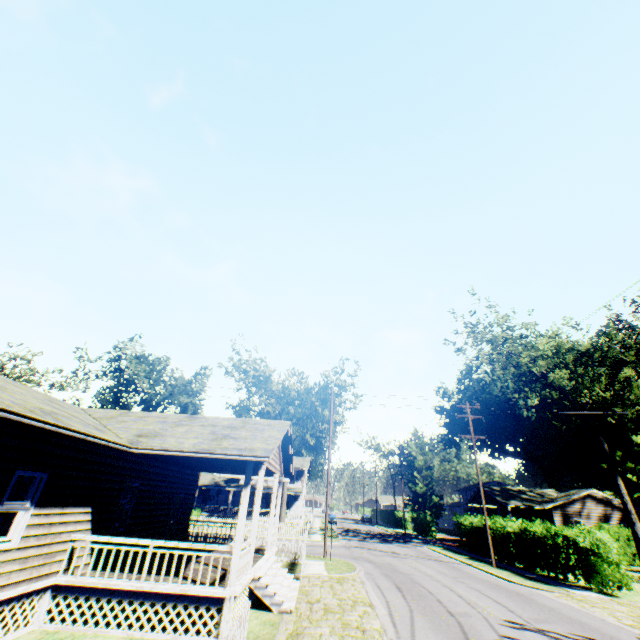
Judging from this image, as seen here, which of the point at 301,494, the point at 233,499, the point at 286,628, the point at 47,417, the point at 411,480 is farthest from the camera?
the point at 411,480

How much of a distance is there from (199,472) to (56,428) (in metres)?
13.8

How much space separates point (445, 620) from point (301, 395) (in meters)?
30.9

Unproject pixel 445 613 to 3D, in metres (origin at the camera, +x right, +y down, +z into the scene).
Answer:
(4.71, 11.01, 12.00)

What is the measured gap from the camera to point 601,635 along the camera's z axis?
10.8 metres

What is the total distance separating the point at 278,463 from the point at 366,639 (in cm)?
853

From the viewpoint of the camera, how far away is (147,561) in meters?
9.14

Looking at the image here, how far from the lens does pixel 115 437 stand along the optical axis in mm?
10141

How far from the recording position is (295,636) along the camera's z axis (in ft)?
29.5

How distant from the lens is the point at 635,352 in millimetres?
34344

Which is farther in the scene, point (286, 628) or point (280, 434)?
point (280, 434)

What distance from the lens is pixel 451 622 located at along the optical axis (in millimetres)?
11055

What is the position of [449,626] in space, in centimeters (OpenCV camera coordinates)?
(431, 1020, 1065)

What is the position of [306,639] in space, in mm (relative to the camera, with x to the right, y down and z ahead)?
(-371, 8775, 8789)

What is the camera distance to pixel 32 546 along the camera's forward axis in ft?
26.7

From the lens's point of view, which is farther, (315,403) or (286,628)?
(315,403)

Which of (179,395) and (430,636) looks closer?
(430,636)

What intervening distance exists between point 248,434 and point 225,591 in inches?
192

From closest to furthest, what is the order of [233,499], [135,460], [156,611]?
1. [156,611]
2. [135,460]
3. [233,499]

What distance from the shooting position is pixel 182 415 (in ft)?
52.1

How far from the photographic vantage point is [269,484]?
168 ft

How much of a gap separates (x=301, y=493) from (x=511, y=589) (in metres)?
33.8

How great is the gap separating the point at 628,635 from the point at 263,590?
12.6 meters
